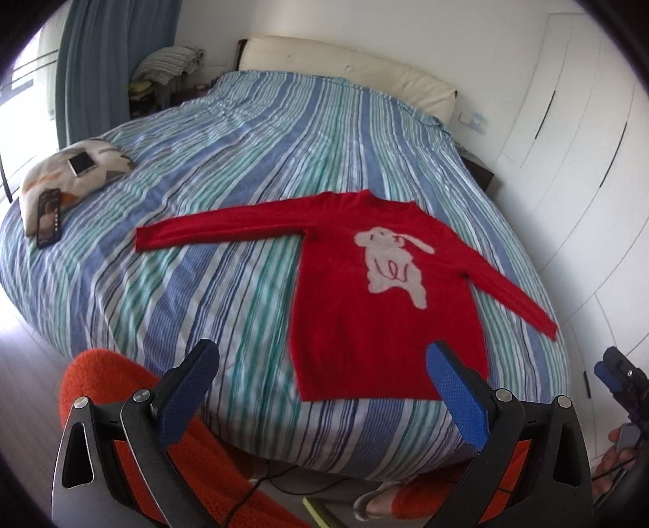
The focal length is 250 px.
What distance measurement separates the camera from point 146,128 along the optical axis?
725 mm

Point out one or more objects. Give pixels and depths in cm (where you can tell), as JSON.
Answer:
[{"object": "orange rug", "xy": [106, 374]}, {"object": "striped bed", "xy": [203, 182], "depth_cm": 51.2}, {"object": "cushion", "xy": [61, 179]}, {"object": "cream headboard", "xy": [349, 69], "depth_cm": 128.6}, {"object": "small red sweater", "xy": [357, 309], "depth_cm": 36.8}]

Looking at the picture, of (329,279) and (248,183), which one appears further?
(248,183)

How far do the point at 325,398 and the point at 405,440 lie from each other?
142mm

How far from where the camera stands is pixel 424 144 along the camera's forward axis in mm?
1234

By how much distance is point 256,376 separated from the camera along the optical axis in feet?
0.934

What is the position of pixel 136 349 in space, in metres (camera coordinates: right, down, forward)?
(-0.242, 0.103, 0.251)

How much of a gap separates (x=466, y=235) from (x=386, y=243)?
300 mm

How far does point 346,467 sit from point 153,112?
7.862ft

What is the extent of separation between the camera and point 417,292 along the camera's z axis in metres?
0.415

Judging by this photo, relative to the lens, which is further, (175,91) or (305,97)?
(175,91)

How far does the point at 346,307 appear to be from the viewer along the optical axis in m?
0.367

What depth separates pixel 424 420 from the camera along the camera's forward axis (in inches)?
11.30

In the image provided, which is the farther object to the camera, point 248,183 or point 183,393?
point 248,183

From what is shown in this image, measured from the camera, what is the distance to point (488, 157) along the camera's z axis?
167.1cm

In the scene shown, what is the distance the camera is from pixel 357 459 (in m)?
0.285

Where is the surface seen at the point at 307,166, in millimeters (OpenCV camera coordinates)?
(-37, -298, 670)

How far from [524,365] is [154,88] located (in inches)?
103.26
